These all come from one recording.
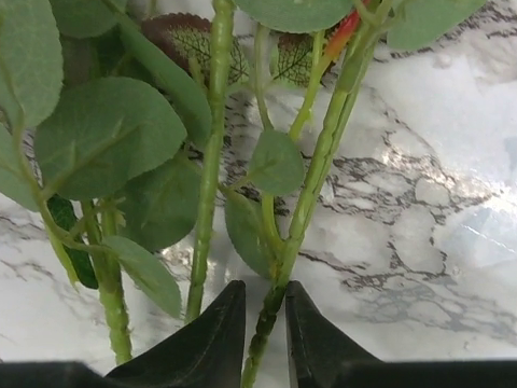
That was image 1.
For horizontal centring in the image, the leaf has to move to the right.
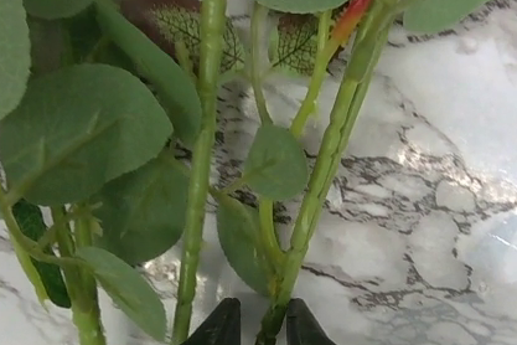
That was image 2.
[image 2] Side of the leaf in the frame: left.
